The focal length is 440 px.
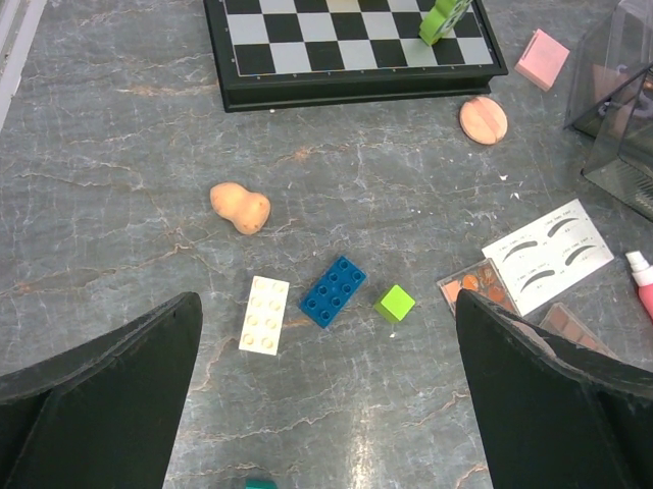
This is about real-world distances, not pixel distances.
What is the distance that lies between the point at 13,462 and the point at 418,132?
0.476m

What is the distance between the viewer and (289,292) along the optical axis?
1.326 feet

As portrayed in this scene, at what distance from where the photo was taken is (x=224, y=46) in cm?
42.2

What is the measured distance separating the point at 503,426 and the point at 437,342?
0.324 metres

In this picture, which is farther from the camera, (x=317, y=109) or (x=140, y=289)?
(x=317, y=109)

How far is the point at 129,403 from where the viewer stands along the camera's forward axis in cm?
9.5

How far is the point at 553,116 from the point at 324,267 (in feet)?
1.172

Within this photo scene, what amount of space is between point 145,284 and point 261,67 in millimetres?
229

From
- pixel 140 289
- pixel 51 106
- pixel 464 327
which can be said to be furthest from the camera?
pixel 51 106

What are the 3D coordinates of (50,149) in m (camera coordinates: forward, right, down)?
(0.393, -0.246, -0.085)

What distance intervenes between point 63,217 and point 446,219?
362 millimetres

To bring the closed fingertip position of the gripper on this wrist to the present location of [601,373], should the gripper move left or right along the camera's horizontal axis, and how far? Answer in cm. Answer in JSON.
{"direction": "right", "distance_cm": 4.9}

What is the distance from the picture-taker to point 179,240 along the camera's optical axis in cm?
39.6

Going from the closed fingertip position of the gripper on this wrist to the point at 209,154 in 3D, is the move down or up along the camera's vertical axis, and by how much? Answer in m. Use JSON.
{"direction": "up", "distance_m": 0.106}

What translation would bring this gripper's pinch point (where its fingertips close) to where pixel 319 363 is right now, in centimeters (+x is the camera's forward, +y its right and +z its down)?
(24.3, -0.6, 8.7)

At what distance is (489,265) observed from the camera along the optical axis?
0.454 metres

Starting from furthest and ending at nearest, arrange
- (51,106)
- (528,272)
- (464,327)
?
(528,272)
(51,106)
(464,327)

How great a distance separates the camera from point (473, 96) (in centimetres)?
52.0

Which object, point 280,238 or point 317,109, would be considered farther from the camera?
point 317,109

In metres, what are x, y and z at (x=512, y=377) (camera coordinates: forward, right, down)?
(0.102, 0.044, 0.031)

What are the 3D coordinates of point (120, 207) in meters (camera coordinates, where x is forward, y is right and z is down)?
(0.393, -0.183, -0.033)

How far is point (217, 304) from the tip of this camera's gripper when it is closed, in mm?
259

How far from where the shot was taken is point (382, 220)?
44.6cm

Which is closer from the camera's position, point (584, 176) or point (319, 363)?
point (319, 363)

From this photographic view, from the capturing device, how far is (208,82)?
0.448 meters

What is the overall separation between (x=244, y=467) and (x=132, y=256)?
200mm

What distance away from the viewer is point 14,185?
378mm
